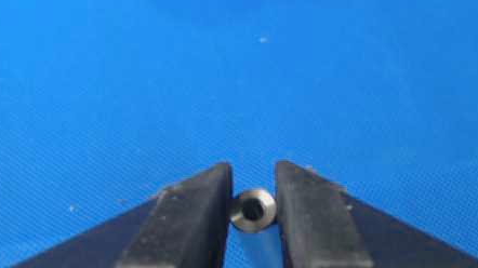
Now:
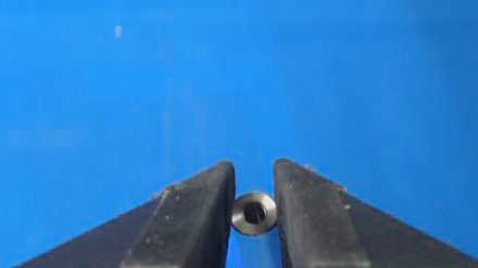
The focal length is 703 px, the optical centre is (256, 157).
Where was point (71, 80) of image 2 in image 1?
out of view
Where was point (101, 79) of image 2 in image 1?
out of view
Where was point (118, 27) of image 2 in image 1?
out of view
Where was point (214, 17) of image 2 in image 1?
out of view
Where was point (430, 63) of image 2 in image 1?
out of view
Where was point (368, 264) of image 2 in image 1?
on the gripper
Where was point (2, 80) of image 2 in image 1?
out of view
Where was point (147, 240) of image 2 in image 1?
on the gripper
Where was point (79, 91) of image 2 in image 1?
out of view
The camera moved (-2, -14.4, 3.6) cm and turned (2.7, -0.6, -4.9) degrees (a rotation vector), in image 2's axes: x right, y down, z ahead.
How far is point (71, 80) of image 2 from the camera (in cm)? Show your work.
In image 1: out of view, so can't triangulate
Depth ~ 26.7 cm
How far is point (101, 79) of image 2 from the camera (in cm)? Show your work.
In image 1: out of view, so can't triangulate
Depth ~ 26.8 cm
